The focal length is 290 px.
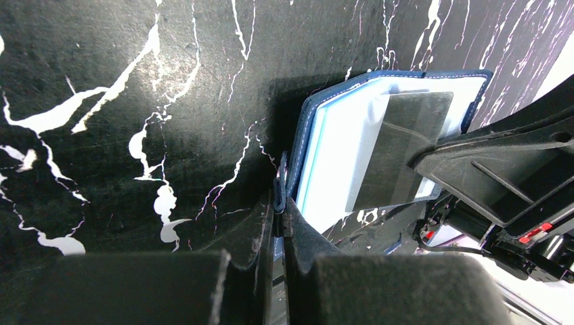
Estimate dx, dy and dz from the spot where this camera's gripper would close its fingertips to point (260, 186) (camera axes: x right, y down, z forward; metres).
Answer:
(-0.008, -0.007, -0.007)

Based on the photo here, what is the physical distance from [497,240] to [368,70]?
0.37 metres

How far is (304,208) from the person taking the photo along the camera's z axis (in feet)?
0.51

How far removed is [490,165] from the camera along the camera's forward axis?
0.18 m

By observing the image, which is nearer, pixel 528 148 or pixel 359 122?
pixel 359 122

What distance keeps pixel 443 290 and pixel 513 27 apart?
356 mm

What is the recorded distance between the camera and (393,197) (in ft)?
0.69

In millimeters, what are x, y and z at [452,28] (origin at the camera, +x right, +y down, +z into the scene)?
(117, -94, 198)

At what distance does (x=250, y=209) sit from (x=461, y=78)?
0.15 m

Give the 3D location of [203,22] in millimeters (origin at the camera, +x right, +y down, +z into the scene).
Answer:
(-24, -44, 89)

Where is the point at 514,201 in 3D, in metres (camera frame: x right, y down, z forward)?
(0.156, 0.024, 0.194)

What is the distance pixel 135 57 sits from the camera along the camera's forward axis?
81 mm

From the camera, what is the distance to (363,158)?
17.4cm

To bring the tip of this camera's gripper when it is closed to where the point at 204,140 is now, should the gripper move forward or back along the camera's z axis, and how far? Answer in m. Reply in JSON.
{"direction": "back", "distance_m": 0.040}

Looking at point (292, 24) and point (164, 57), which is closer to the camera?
point (164, 57)

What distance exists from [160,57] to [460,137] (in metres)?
0.18

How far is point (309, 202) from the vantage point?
154 millimetres

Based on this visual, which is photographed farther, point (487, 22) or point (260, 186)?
point (487, 22)

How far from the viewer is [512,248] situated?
0.37 m

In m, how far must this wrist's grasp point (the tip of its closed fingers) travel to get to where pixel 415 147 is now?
0.10

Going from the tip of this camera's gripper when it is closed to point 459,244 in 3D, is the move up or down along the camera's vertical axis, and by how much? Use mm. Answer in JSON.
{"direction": "down", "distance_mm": 115}

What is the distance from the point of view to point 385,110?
16.2cm

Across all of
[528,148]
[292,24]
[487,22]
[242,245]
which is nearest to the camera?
[242,245]

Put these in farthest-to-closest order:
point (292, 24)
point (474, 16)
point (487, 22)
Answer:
point (487, 22), point (474, 16), point (292, 24)

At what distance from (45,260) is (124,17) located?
7.7cm

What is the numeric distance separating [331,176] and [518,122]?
0.13 m

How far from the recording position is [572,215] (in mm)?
179
